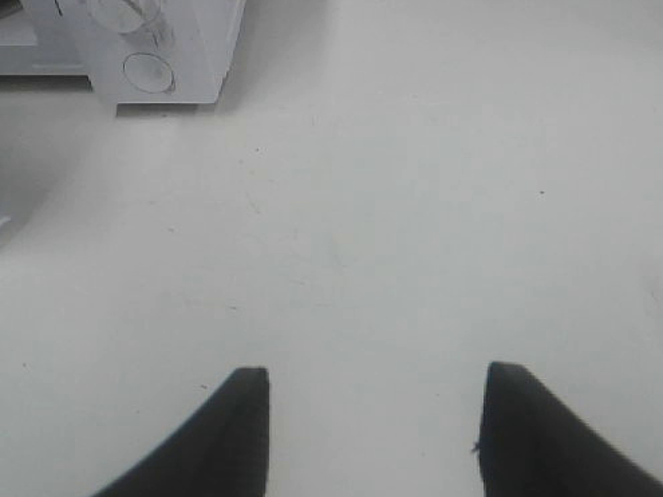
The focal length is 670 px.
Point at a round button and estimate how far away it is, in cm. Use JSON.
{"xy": [148, 71], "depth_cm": 49.8}
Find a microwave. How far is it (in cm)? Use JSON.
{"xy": [141, 18], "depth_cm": 44.4}
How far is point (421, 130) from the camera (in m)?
0.530
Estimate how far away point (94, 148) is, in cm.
52.0
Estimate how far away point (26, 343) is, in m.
0.411
